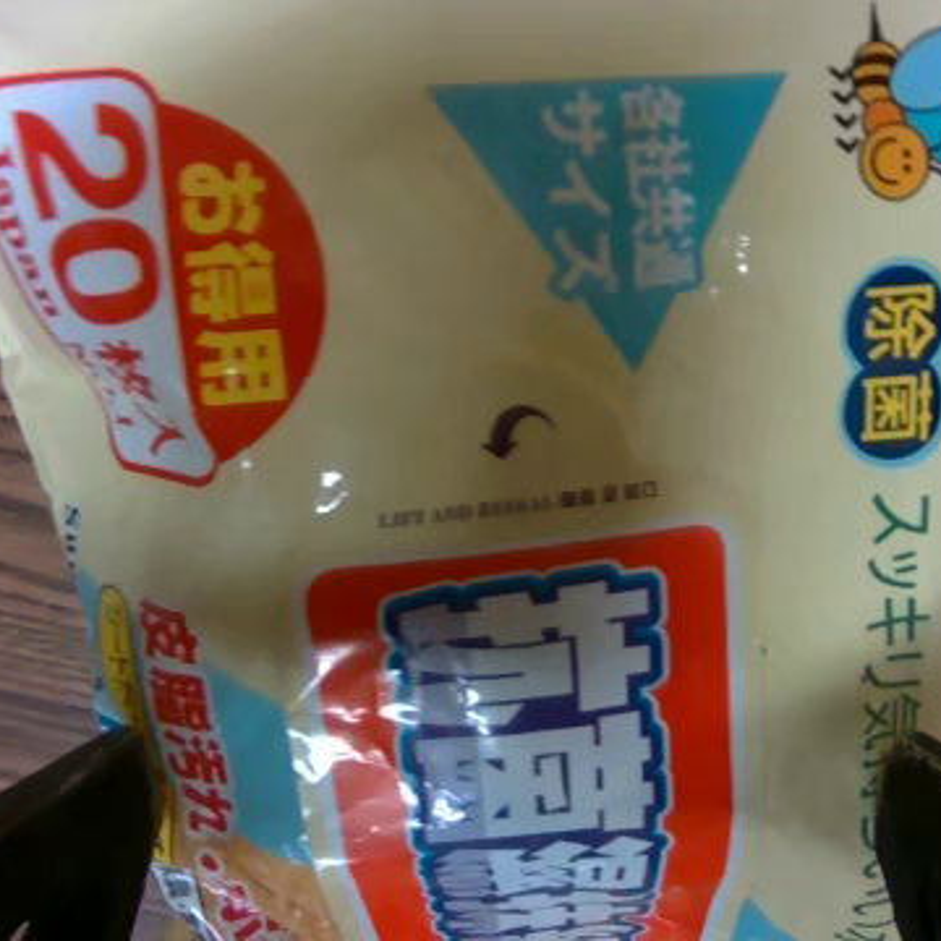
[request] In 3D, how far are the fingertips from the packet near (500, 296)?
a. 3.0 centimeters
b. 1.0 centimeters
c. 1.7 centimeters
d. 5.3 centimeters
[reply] d
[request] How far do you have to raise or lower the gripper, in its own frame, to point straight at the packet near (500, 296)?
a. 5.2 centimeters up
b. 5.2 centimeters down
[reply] a
